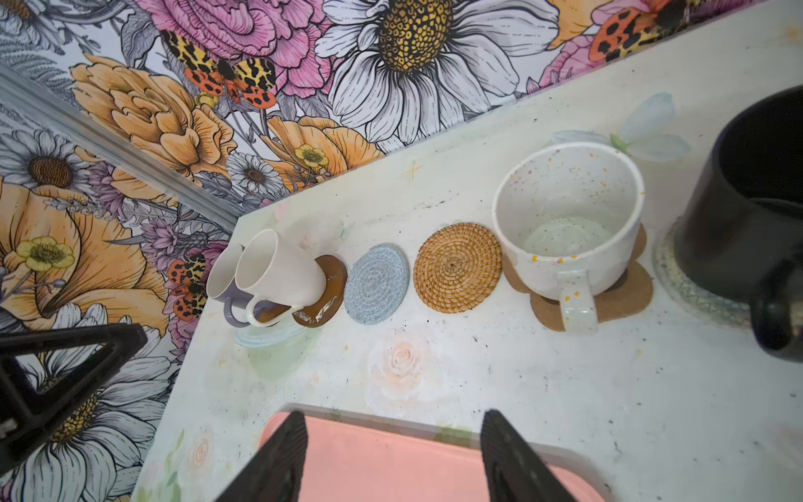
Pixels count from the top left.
### Ignore everything else; how wide is the brown disc coaster at (458, 262) in cm? A rough figure will do.
10 centimetres

### I'd like to know the distance between the plain white cup at (280, 274) and the brown disc coaster at (458, 262). I need it in cm. A rough figure will do.
22 centimetres

